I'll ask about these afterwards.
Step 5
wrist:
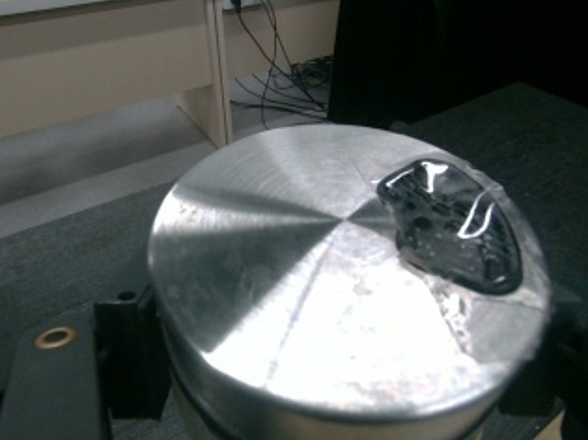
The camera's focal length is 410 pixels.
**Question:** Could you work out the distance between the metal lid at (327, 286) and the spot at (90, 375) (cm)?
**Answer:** It's about 4.1cm.

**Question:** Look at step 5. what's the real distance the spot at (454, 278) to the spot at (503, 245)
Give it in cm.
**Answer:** 1.4cm

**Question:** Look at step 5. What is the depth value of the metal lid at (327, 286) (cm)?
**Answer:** 6.8cm or so.

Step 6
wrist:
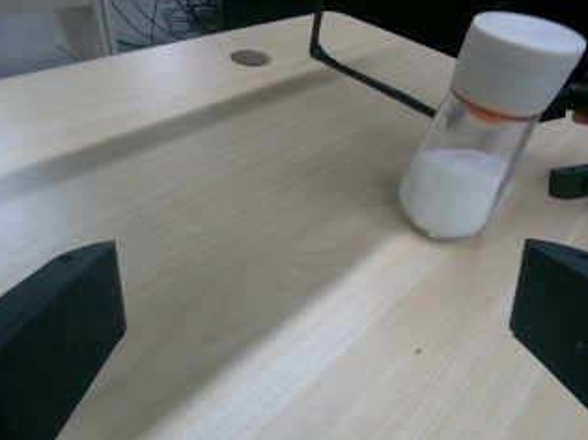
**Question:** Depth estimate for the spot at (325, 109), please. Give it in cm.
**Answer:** It's 44.6cm away.

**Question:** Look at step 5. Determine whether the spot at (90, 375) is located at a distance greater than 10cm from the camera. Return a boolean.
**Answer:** False

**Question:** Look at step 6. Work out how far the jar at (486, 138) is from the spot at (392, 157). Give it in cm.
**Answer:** Best guess: 14.1cm.

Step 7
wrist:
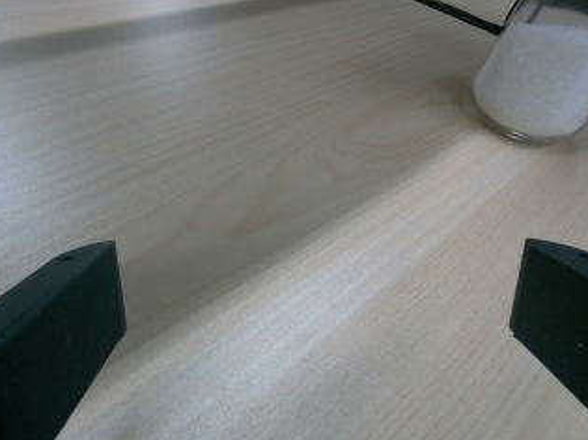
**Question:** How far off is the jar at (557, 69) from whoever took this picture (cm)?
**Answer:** The camera is 22.2cm from the jar at (557, 69).

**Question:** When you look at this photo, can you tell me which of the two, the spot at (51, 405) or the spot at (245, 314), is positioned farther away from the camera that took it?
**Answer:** The farther one is the spot at (245, 314).

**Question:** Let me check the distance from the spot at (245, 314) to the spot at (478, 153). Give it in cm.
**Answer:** 18.5cm

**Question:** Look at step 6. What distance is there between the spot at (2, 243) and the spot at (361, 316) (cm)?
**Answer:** approx 23.1cm

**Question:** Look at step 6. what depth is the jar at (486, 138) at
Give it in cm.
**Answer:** It's 25.2cm away.

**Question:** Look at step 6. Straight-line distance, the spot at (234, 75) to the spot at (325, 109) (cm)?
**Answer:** Roughly 12.1cm in a straight line.

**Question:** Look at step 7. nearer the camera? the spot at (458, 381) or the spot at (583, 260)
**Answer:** The nearer one is the spot at (583, 260).

